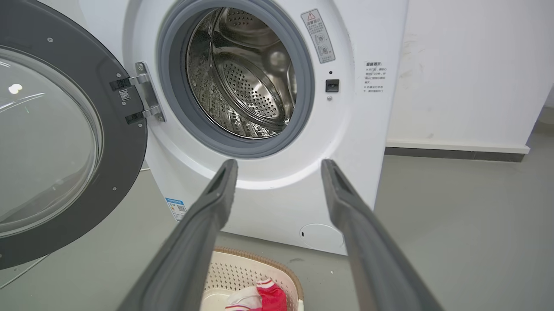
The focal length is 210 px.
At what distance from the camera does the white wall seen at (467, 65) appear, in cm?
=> 74
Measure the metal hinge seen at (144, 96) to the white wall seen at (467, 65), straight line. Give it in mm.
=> 1039
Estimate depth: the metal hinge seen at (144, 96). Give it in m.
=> 0.48
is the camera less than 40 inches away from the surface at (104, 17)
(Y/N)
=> Y.
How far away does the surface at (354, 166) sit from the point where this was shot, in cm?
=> 42
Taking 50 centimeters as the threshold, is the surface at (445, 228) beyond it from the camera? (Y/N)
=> Y.
